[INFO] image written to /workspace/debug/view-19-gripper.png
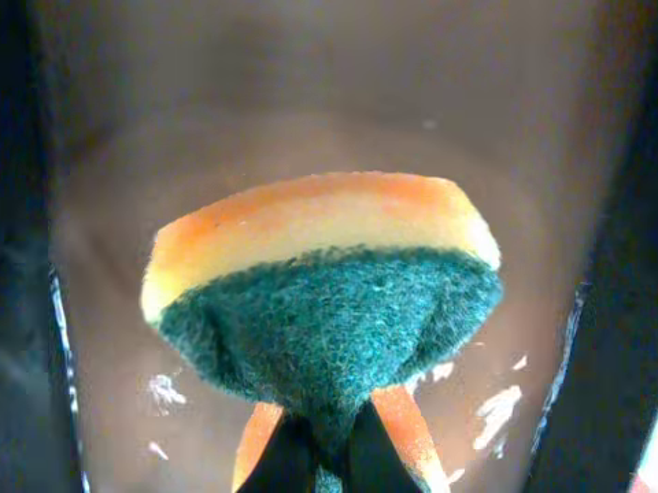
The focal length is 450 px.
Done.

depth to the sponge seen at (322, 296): 2.6 inches
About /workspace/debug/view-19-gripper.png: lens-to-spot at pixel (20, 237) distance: 4.7 inches
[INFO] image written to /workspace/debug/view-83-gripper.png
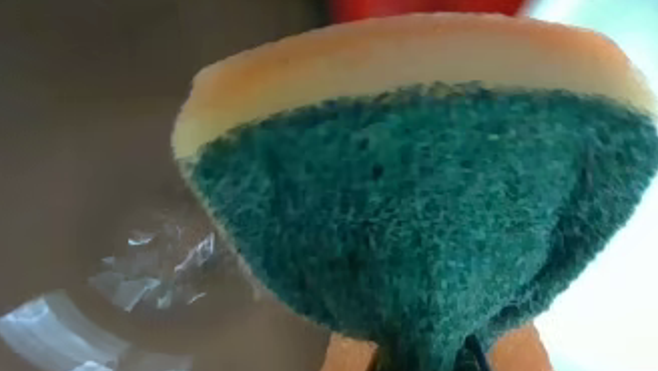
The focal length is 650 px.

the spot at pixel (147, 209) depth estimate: 7.9 inches
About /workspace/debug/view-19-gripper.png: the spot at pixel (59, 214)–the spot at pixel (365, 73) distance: 3.7 inches
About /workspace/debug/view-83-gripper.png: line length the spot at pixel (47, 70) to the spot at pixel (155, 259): 2.4 inches
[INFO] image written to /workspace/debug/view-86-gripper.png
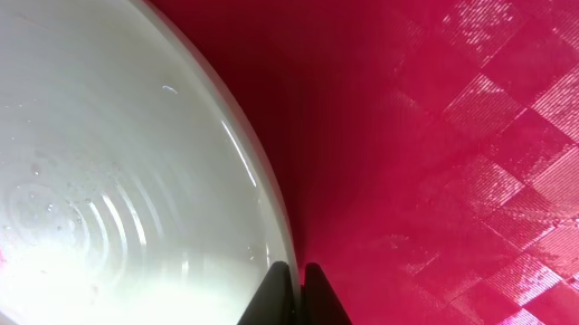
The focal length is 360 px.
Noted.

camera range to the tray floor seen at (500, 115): 2.9 inches
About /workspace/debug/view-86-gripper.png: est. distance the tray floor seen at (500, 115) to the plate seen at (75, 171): 4.5 inches
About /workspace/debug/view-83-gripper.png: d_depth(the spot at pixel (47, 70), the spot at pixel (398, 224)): 4.4 inches
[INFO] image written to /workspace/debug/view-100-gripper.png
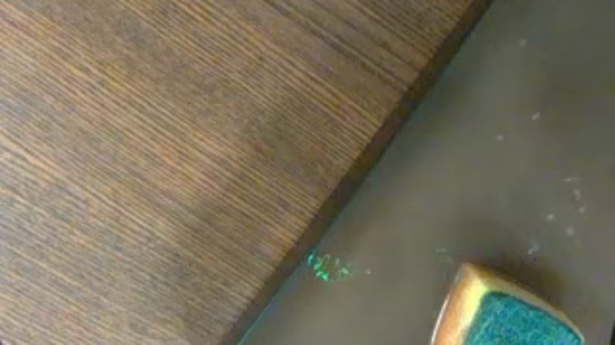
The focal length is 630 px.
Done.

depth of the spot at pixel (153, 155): 10.1 inches
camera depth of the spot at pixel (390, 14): 10.2 inches
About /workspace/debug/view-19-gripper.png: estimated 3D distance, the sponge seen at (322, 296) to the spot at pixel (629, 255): 4.6 inches
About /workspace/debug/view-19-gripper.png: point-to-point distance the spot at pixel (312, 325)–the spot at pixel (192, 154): 3.1 inches
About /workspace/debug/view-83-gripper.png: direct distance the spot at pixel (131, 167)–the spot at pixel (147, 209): 0.5 inches
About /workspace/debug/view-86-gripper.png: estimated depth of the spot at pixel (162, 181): 4.0 inches
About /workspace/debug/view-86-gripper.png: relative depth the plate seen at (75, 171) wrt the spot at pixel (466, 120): 1.3 inches
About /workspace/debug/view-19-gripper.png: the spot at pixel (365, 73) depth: 4.9 inches
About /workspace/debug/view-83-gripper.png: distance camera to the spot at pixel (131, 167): 7.8 inches
